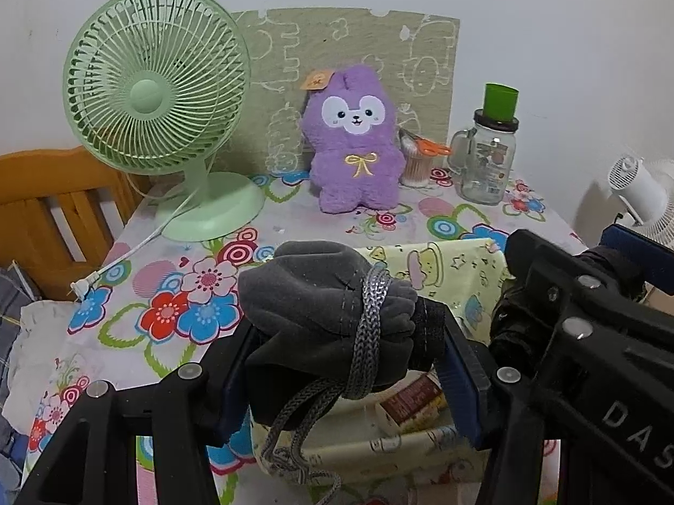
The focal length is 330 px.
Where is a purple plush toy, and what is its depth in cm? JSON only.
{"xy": [352, 148], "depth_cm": 44.7}
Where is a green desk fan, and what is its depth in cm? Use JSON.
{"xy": [154, 104], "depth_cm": 27.1}
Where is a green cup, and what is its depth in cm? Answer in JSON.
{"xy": [500, 104], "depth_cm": 42.3}
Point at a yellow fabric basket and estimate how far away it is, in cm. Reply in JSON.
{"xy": [450, 272], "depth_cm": 27.6}
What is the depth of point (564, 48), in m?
0.493
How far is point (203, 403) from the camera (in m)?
0.068
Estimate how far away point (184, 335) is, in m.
0.292
